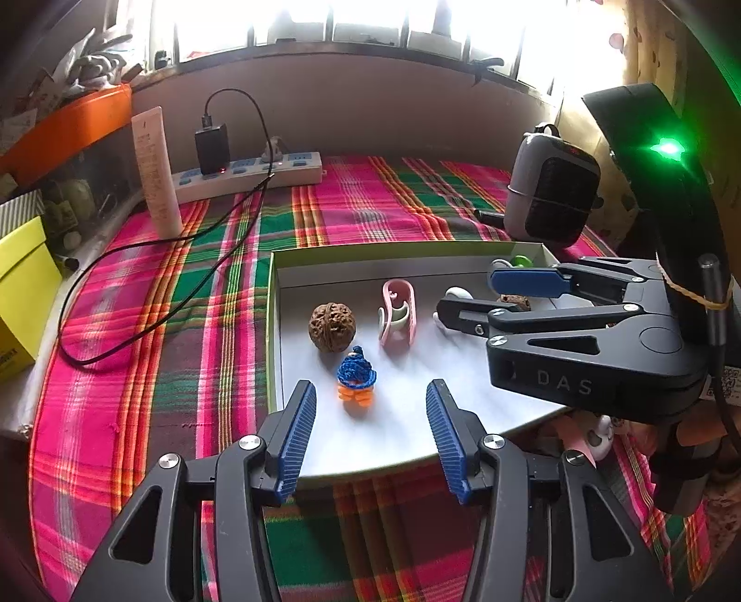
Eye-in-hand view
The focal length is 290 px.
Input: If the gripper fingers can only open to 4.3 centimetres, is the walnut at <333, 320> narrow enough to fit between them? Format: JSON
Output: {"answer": true}
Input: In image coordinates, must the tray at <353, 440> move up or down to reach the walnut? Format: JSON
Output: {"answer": "up"}
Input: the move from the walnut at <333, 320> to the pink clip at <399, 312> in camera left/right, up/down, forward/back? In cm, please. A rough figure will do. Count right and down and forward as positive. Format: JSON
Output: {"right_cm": 4, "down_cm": 0, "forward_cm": 2}
